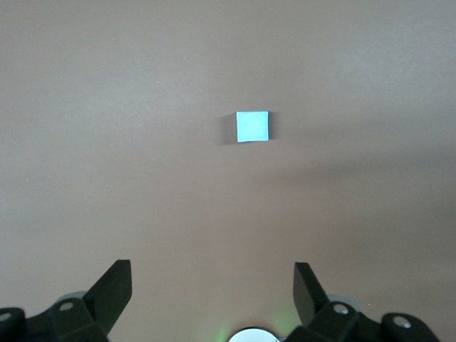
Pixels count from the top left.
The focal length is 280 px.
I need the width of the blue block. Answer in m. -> 0.060 metres
